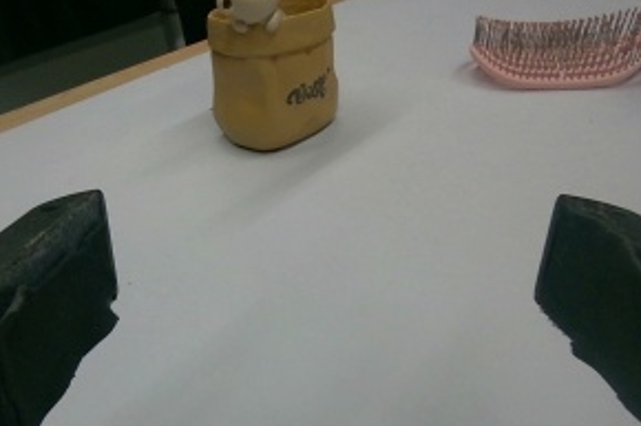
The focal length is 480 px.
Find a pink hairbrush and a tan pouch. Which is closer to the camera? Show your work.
Pink hairbrush: pixel (580, 51), depth ≈ 34.3 cm
Tan pouch: pixel (272, 67), depth ≈ 27.5 cm
Comparison: 27.5 < 34.3
Closer: tan pouch
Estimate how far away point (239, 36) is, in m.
0.27
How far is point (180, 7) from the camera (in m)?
1.83
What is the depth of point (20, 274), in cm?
6.9
